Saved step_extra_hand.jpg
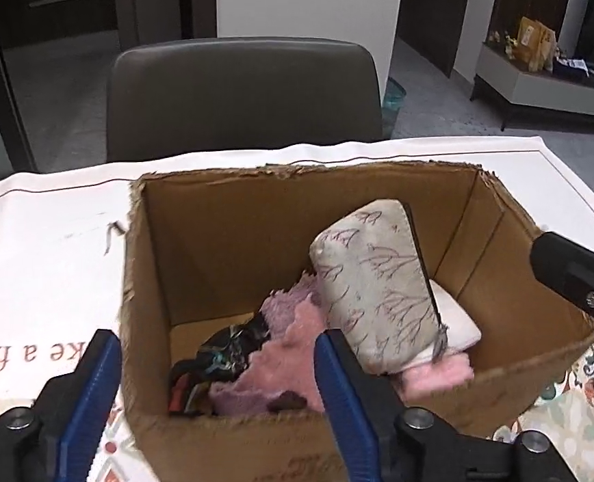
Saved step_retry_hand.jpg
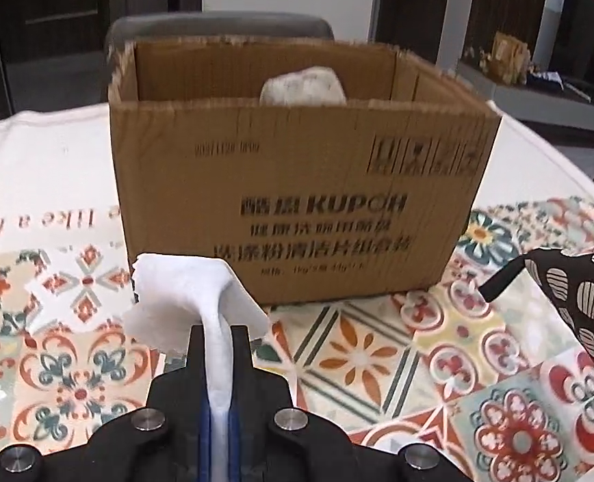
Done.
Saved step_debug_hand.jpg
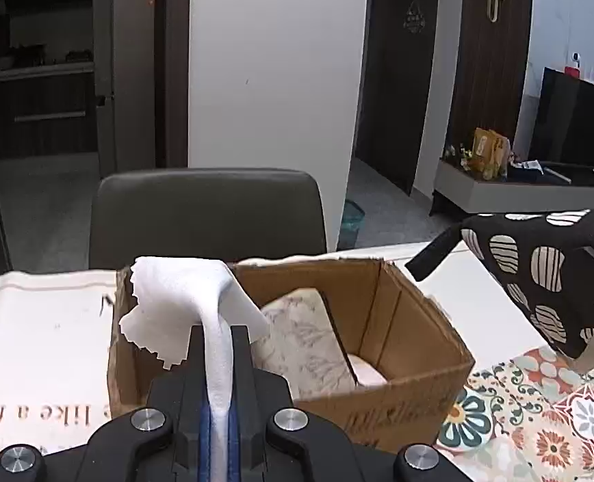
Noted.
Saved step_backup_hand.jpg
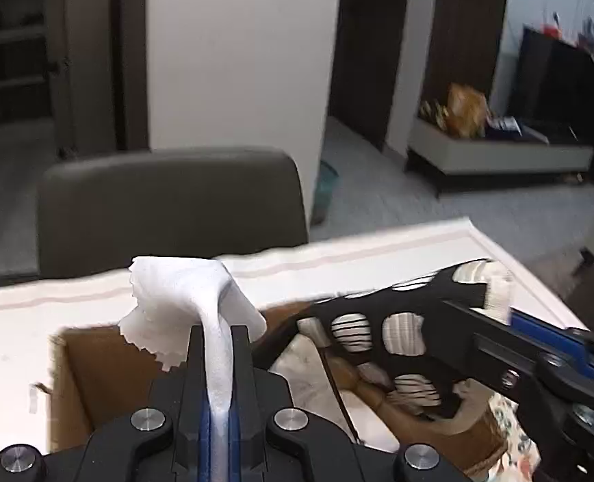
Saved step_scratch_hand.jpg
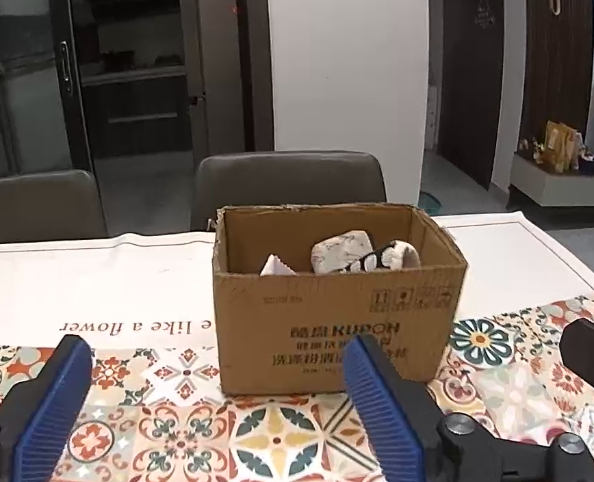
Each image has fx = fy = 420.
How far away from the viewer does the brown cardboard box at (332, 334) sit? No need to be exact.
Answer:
383 mm.
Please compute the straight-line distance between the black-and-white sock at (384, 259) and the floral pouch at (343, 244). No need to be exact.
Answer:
95 mm.
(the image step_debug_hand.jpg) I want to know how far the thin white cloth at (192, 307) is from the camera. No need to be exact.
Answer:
115 mm.
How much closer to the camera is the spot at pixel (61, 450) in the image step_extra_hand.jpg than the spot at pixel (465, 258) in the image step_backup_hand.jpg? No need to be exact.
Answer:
566 mm.
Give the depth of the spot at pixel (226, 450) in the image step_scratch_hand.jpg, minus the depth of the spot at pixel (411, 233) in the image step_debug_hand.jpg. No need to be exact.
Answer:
-2147 mm.
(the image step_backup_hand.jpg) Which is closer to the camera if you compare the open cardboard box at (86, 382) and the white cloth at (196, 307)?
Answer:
The white cloth.
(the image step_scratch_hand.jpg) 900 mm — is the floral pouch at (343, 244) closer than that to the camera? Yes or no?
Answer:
Yes.
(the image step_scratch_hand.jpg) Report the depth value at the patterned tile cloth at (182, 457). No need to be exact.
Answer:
347 mm.
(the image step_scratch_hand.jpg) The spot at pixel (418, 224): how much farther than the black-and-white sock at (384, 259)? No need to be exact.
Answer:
86 mm.
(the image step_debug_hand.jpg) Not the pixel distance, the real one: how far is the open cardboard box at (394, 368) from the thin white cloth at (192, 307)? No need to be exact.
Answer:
293 mm.
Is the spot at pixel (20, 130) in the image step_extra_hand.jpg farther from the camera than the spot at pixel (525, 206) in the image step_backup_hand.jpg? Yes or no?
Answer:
No.
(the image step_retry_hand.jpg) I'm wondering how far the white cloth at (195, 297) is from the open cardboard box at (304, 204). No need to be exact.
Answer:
138 mm.
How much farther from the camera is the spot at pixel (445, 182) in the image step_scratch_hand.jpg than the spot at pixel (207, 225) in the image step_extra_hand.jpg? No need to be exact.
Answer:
2820 mm.
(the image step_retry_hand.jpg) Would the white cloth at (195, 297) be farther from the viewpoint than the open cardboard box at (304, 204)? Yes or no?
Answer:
No.
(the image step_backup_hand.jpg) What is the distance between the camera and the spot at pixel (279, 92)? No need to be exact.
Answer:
1299 mm.
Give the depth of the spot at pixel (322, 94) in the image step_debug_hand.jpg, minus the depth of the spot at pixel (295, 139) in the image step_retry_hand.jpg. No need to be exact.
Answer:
1175 mm.
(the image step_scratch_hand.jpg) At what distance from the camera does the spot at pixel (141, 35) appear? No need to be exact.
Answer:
3140 mm.
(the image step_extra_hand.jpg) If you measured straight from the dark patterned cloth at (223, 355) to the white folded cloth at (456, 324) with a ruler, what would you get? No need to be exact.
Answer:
165 mm.
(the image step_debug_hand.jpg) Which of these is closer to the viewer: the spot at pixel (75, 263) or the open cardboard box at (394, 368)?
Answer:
The open cardboard box at (394, 368).
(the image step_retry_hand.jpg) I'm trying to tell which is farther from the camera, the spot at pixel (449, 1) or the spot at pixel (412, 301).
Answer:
The spot at pixel (449, 1).
